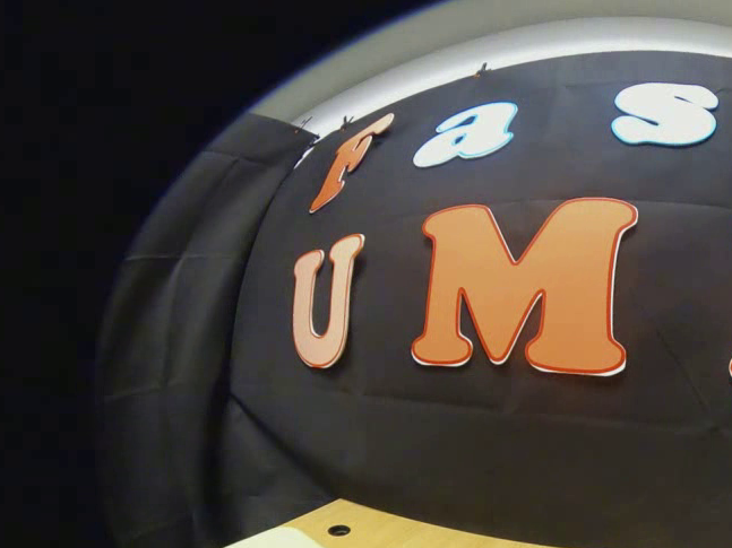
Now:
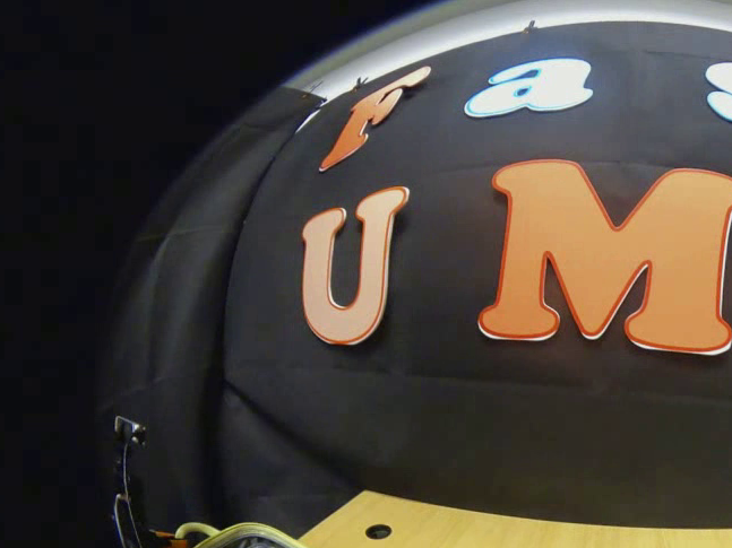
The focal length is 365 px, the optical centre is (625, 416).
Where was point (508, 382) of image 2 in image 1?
[437, 404]
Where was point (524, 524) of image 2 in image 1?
[466, 538]
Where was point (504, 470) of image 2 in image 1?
[440, 485]
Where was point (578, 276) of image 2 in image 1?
[485, 308]
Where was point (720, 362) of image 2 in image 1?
[618, 383]
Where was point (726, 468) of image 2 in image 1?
[641, 491]
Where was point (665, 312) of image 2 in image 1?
[559, 337]
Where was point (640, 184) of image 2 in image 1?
[538, 219]
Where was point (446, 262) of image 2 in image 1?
[391, 300]
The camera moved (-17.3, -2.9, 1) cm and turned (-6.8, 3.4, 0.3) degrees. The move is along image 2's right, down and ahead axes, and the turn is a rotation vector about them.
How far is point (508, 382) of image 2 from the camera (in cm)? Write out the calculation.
Same point in image 1: (437, 404)
Lens distortion: too large to triangulate
Depth ≈ 51.4 cm
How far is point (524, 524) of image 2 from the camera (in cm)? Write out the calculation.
Same point in image 1: (466, 538)
Lens distortion: too large to triangulate
Depth ≈ 62.4 cm
